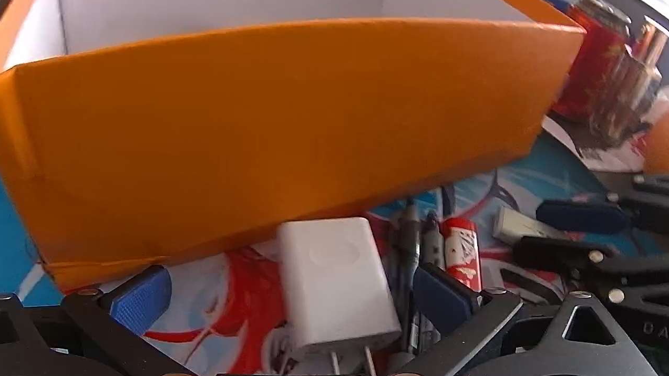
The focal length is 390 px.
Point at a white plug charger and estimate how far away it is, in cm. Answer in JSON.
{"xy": [338, 284], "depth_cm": 13.9}
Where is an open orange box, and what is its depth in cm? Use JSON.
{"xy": [273, 104], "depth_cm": 11.8}
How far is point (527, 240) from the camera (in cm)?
17.0
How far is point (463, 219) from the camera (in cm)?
18.5
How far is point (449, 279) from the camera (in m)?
0.116
